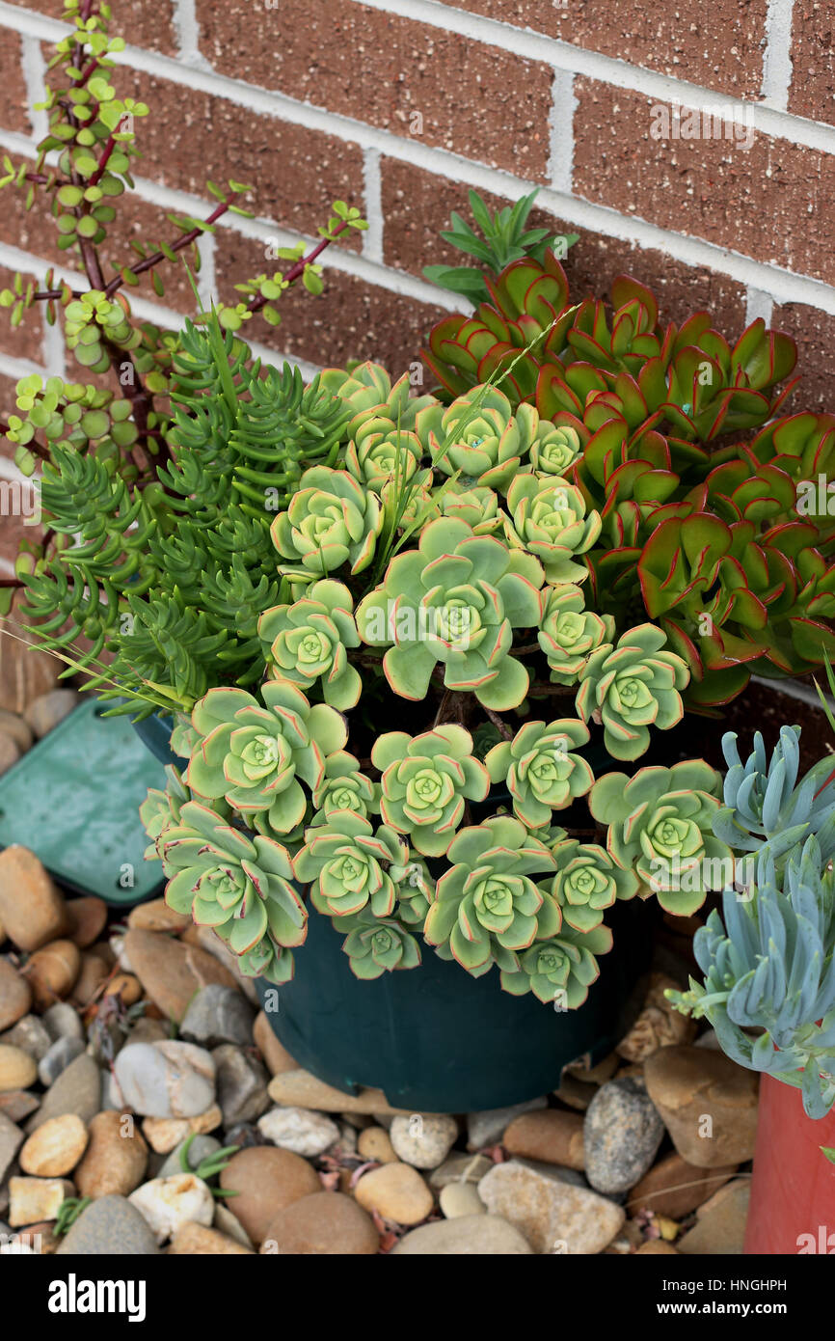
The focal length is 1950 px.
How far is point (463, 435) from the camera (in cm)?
106.1
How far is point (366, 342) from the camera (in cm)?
130.5
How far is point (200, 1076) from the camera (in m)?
1.274
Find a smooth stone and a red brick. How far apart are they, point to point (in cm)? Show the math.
Smooth stone: at (550, 1210), depth ≈ 119.6 cm
Red brick: at (246, 154), depth ≈ 129.0 cm
Offset across the image ≈ 69.8 cm
Depth offset = 129.0 - 119.6 = 9.4 cm
Distance = √(offset across the image² + depth offset²) = √(69.8² + 9.4²) = 70.4 cm
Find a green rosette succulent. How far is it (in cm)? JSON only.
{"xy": [454, 615], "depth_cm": 97.8}
